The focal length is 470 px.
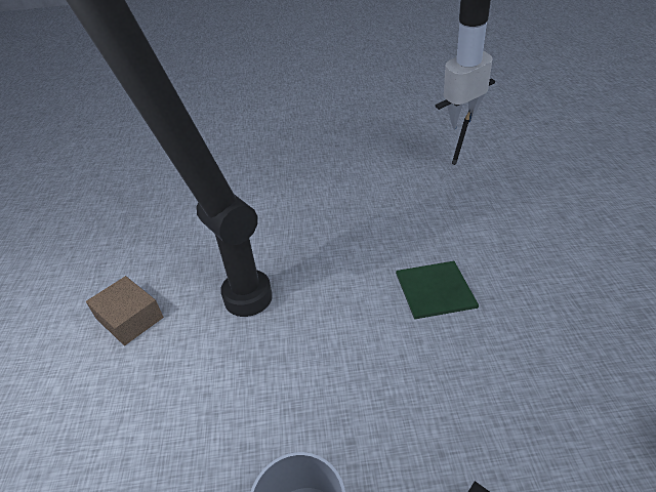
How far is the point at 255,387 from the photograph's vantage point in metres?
0.62

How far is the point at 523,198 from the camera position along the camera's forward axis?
89.9 cm

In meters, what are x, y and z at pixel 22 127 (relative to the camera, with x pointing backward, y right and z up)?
(-1.281, -0.836, 0.323)

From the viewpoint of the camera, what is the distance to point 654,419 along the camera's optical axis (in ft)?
1.83

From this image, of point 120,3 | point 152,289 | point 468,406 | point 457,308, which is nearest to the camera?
point 120,3

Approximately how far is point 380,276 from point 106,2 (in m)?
0.52

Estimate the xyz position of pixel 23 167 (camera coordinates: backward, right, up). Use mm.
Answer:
(-1113, -724, 186)

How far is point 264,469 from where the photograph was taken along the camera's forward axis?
45.9 centimetres

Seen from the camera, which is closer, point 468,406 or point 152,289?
point 468,406

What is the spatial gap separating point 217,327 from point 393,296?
272 millimetres

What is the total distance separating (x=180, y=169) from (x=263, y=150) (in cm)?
57.4

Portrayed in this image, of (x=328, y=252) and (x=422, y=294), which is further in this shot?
(x=328, y=252)

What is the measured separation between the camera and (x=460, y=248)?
31.65 inches

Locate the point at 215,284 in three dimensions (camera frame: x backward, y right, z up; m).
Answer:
(-0.776, -0.186, -0.064)

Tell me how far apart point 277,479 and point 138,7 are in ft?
7.60

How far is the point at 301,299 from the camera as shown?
0.74 m

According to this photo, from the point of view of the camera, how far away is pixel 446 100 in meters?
0.84

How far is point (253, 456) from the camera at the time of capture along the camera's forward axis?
0.56m

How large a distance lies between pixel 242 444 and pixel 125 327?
0.25 metres

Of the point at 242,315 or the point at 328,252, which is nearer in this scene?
the point at 242,315

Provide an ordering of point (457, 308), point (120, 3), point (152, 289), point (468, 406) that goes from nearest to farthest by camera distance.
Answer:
1. point (120, 3)
2. point (468, 406)
3. point (457, 308)
4. point (152, 289)

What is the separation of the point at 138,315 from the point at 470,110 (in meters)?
0.69

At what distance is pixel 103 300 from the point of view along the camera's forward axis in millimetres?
706
